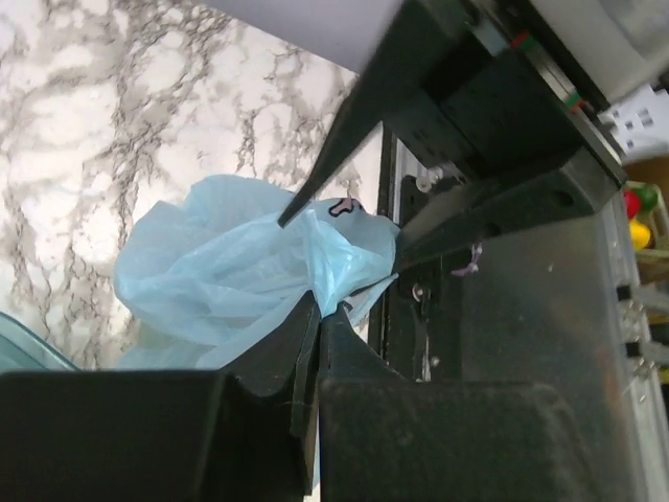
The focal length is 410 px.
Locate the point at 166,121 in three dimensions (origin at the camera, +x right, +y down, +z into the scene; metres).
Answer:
(-0.214, -0.168, 0.511)

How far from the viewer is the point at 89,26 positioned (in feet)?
1.664

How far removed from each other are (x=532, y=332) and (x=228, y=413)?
0.713m

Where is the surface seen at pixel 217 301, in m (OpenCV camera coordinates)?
(-0.057, 0.022, 0.195)

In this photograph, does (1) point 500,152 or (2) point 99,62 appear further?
(2) point 99,62

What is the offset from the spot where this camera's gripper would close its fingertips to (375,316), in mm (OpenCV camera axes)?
(58, 62, 403)

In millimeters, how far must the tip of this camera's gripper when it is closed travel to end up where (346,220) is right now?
80

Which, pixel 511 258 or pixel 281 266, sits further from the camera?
pixel 511 258

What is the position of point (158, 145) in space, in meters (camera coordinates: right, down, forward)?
(-0.218, -0.134, 0.497)

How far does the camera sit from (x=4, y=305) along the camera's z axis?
0.382 metres

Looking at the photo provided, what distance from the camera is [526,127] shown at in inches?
5.66

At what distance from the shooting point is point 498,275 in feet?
2.195

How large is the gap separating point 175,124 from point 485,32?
468 millimetres

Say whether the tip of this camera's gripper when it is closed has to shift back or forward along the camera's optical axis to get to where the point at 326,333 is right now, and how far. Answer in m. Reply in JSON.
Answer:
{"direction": "back", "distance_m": 0.046}

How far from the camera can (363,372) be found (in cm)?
7.9

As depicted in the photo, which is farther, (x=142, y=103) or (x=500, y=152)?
(x=142, y=103)

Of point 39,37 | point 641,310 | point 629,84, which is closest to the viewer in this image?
point 629,84

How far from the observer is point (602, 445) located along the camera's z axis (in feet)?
2.133

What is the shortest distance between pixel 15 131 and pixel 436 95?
47.4cm

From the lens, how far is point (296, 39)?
653 mm

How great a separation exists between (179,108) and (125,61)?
0.283ft

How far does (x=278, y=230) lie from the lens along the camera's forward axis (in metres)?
0.206

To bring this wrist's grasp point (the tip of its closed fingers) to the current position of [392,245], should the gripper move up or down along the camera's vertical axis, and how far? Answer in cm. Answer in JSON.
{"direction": "up", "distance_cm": 2.4}

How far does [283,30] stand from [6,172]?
434 millimetres

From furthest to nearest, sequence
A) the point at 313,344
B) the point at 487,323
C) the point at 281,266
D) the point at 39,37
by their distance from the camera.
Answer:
the point at 487,323 > the point at 39,37 > the point at 281,266 > the point at 313,344

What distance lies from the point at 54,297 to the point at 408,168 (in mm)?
508

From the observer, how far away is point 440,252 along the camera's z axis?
7.08 inches
